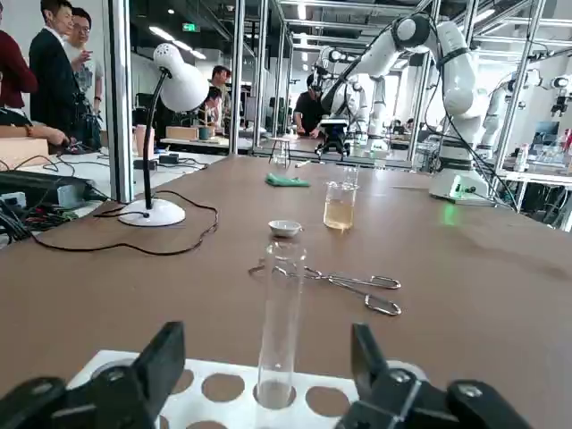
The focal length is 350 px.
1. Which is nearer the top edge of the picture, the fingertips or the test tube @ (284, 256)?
the test tube @ (284, 256)
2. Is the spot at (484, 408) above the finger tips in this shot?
no
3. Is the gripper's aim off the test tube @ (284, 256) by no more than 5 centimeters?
yes
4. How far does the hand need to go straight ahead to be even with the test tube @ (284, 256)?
31 millimeters
